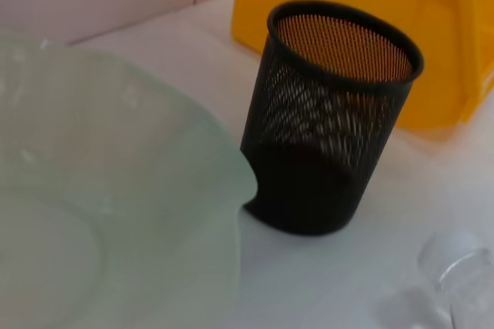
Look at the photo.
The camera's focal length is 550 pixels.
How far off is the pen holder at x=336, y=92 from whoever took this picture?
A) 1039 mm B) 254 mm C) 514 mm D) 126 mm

B

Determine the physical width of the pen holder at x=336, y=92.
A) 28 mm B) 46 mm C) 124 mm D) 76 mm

D

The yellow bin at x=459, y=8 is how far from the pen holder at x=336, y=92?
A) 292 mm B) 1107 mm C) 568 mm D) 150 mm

D

